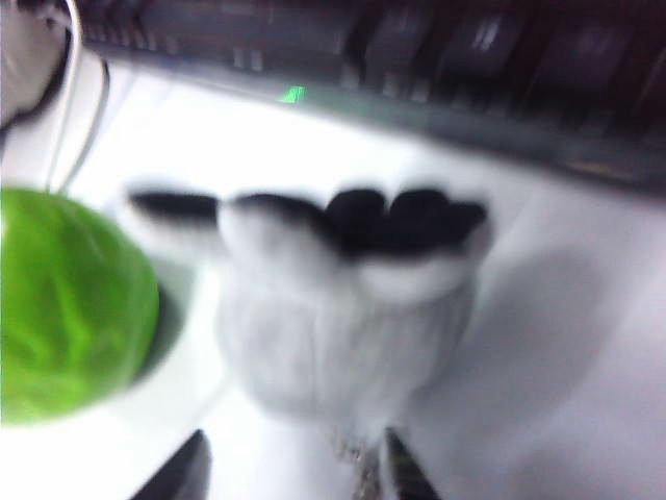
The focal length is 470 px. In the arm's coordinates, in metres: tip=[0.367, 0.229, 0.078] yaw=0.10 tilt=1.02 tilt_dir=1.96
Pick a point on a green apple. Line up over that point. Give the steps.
Green apple: pixel (79, 286)
Going straight down, the gripper lands at: (379, 440)
Gap right in the image ≈ -0.075 m
Gap up in the image ≈ 0.040 m
Image right, in the arm's axes = (cos(yaw), sin(yaw)) = (cos(0.10), sin(0.10)) = (0.995, 0.100)
Image up, in the arm's axes = (-sin(yaw), cos(yaw)) = (-0.100, 0.995)
Move = gap right × image right + gap up × image up = -0.075 × (0.995, 0.100) + 0.040 × (-0.100, 0.995) = (-0.079, 0.032) m
Goal = tip + move = (0.367, 0.229) + (-0.079, 0.032) = (0.288, 0.261) m
Length of the move = √((-0.079)² + 0.032²) = 0.085 m
Lined up before the move (within 0.02 m)? 0.085 ≥ 0.02, so no
